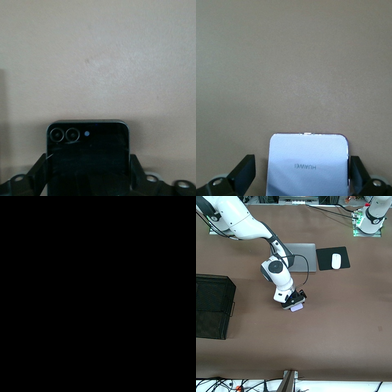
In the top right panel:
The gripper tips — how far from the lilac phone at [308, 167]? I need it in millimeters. About 15 millimeters.
